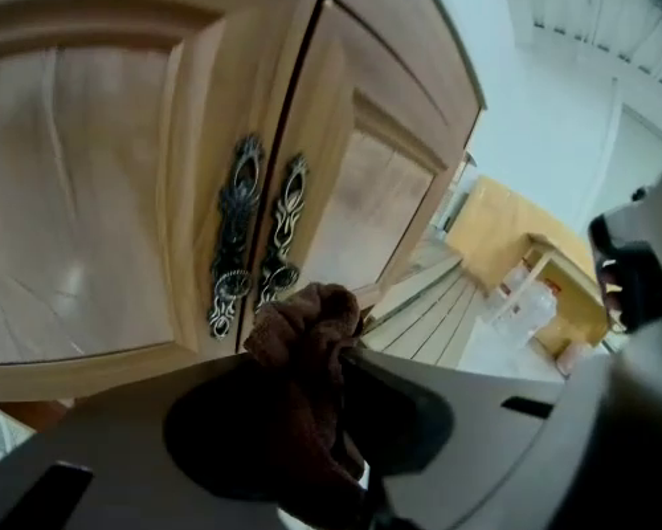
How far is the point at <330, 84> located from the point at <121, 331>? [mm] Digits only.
196

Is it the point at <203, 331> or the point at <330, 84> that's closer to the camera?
point at <330, 84>

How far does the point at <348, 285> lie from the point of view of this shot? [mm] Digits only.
261

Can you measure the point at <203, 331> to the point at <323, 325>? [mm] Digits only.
102

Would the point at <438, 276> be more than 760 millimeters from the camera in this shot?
Yes.

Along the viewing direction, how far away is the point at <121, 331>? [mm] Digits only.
87

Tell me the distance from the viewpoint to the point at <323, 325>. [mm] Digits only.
97

